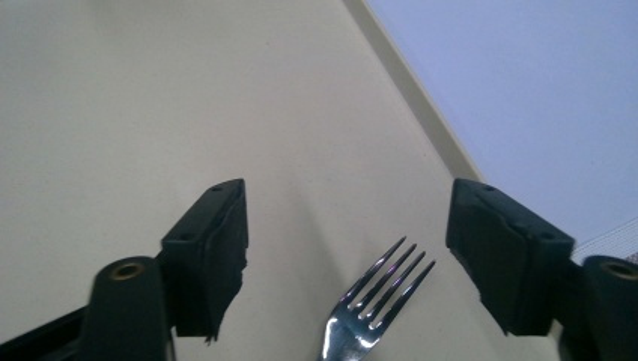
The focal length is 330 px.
Who is nearer to the camera, the spot at (513,285) or the spot at (321,244)? The spot at (513,285) is nearer the lens.
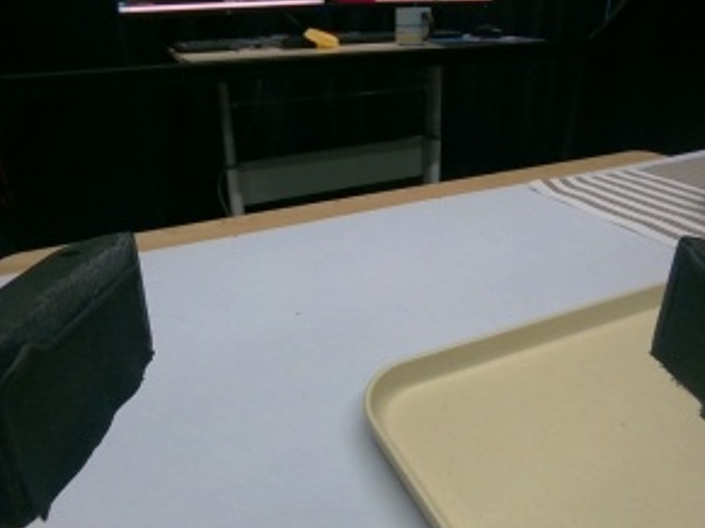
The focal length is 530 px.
Who is nearer to the camera, the spot at (609,85) or the spot at (321,415)? The spot at (321,415) is nearer the lens.
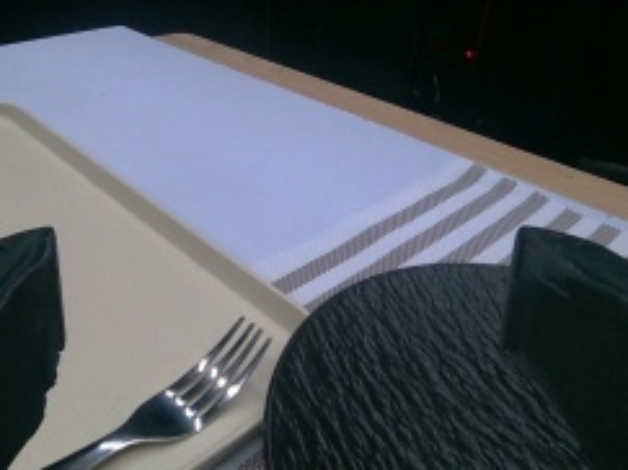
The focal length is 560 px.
Who is nearer to the camera, the spot at (130,290) or the spot at (381,380)? The spot at (381,380) is nearer the lens.
